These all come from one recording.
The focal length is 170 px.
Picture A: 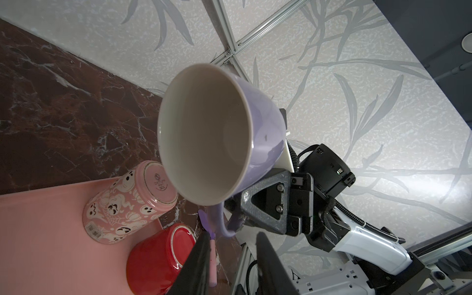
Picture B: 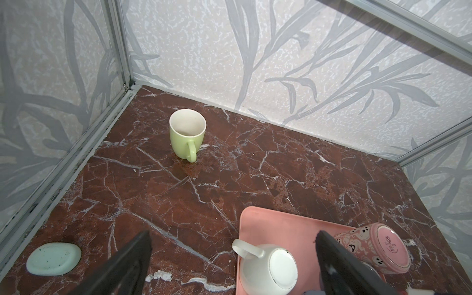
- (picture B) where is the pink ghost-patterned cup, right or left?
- Right
